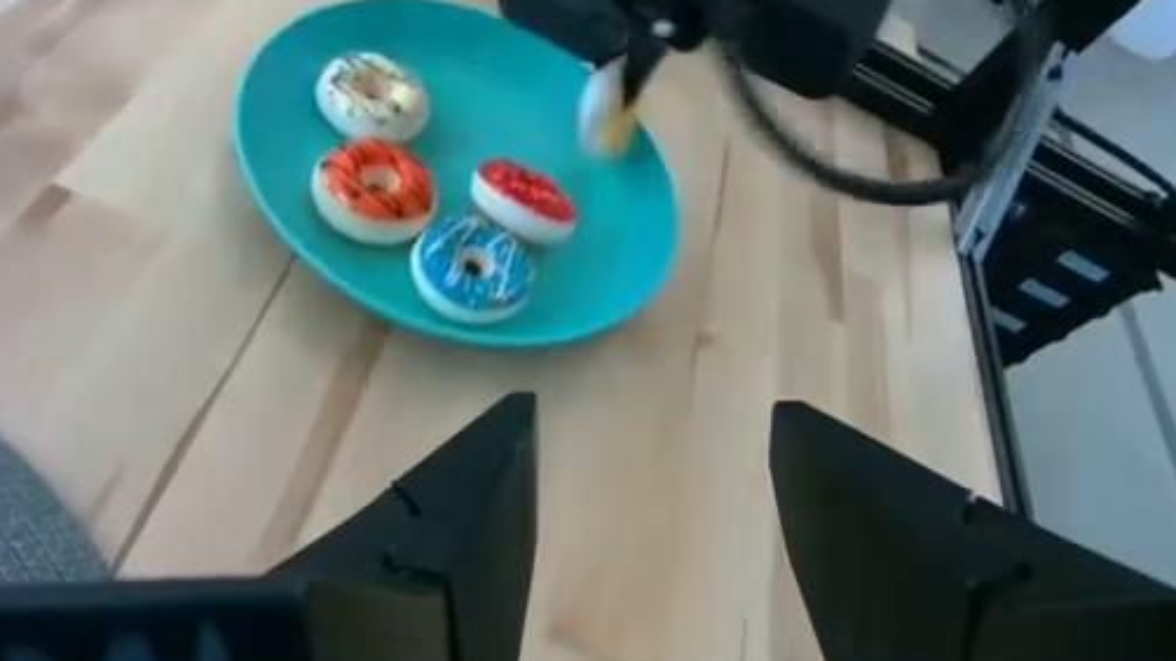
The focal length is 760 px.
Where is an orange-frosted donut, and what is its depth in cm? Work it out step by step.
Pixel: (373, 184)
Edge pixels: (320, 164), (429, 218)
Size in pixels = √((429 − 320)² + (218 − 164)²) = 122 px
Physical size ≈ 4.7 cm
Distance = focal length × physical size ÷ size in pixels = 760 × 4.7 ÷ 122 = 29.3 cm
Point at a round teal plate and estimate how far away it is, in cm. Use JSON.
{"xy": [504, 80], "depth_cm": 41.0}
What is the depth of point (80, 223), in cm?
27.4
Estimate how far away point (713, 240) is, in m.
0.420
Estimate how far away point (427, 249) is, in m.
0.307
